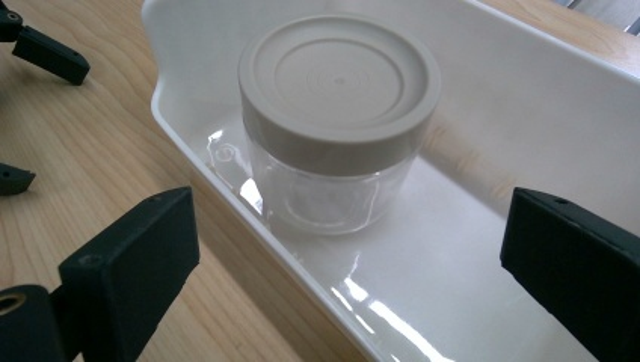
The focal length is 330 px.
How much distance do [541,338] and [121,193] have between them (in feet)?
0.790

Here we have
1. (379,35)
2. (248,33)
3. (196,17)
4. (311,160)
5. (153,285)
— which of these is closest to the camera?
(153,285)

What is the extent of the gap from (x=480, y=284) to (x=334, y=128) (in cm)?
12.5

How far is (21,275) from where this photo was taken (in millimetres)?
167

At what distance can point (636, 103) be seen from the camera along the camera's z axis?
0.446 ft

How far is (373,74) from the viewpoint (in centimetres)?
13.6

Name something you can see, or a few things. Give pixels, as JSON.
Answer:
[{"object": "clear jar", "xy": [332, 142]}]

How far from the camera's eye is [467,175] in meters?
0.204

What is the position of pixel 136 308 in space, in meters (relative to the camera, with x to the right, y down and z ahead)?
(-0.036, 0.026, 0.065)

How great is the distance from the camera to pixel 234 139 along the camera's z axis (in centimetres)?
21.8

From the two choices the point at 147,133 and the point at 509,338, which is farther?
the point at 147,133

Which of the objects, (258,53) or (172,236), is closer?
(172,236)

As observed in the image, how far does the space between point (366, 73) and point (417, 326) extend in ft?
0.402

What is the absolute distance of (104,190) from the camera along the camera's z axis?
197 millimetres

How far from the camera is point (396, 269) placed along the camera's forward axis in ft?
0.575

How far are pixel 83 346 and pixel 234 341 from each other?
10.5cm

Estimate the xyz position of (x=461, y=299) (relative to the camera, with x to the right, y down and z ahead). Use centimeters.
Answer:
(7.3, 6.1, 16.8)

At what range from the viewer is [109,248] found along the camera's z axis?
0.201ft
